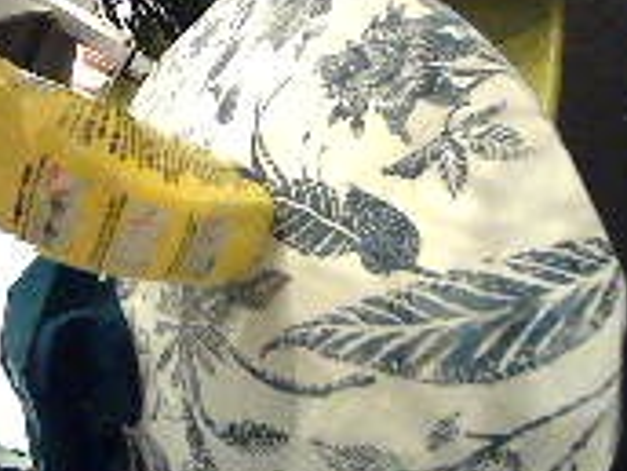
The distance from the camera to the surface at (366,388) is 0.086 m.
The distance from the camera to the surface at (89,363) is 0.161 m.
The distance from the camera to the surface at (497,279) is 0.068 m.
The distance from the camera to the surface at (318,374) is 0.098 m.
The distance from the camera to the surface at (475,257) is 0.073 m.
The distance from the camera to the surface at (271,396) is 0.109 m.
